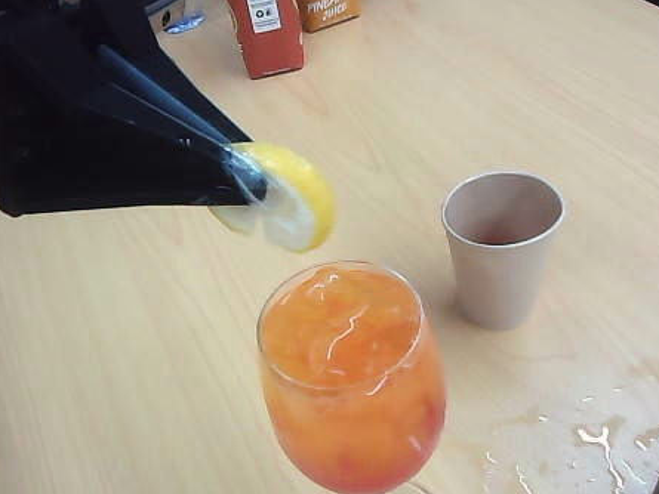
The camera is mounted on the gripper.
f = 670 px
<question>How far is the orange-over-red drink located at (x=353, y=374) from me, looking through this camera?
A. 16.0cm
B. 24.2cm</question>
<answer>B</answer>
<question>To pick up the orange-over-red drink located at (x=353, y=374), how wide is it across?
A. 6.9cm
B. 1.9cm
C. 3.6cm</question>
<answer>A</answer>
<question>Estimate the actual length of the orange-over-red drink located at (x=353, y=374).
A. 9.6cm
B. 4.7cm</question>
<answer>A</answer>
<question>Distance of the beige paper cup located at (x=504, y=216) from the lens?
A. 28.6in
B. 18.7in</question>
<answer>B</answer>
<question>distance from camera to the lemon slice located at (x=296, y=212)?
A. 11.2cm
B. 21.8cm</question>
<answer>B</answer>
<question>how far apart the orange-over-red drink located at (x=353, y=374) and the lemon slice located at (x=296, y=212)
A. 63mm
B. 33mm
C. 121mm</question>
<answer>A</answer>
